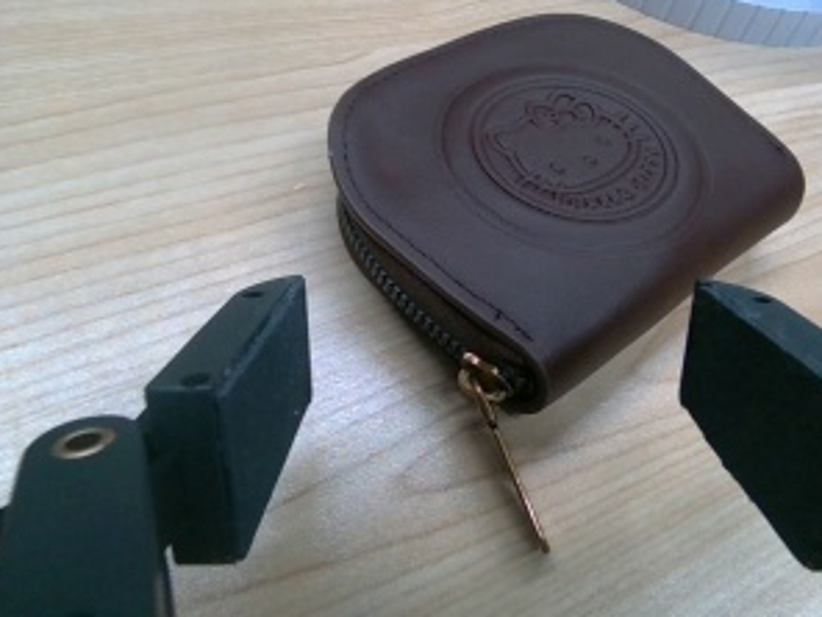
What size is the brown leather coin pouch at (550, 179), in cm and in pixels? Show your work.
Actual span ~ 8.4 cm
Edge pixels: (446, 46), (660, 319)
Span in pixels = sqrt((660 - 446)**2 + (319 - 46)**2) = 347 px
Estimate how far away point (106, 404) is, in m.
0.117
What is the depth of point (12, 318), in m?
0.124
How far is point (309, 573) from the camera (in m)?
0.106
